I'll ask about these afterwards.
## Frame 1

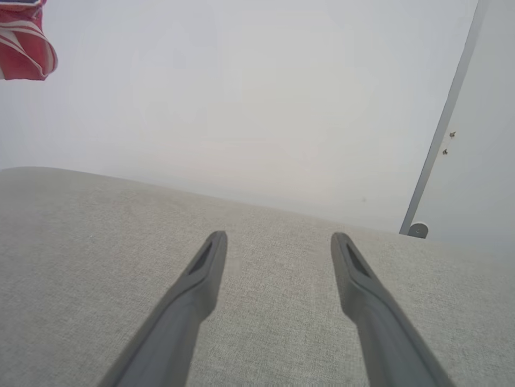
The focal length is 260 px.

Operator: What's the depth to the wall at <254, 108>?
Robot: 540mm, roughly.
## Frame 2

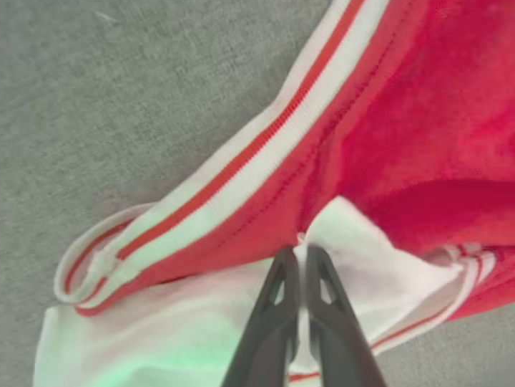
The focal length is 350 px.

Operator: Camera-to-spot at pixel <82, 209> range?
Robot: 114mm from the camera.
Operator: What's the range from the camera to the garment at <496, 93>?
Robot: About 91mm from the camera.
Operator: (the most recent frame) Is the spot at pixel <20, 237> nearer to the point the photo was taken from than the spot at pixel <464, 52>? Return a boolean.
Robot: False
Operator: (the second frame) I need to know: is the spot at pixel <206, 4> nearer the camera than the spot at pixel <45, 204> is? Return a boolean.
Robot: True
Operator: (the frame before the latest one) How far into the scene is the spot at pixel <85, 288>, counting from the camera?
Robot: Close to 245mm.
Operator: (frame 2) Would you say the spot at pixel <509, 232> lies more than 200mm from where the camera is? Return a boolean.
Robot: False
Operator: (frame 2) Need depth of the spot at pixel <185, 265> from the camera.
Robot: Around 120mm.
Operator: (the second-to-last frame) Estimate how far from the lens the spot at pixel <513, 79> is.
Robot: Approximately 418mm.
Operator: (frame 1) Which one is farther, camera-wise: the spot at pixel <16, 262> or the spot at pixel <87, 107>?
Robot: the spot at pixel <87, 107>
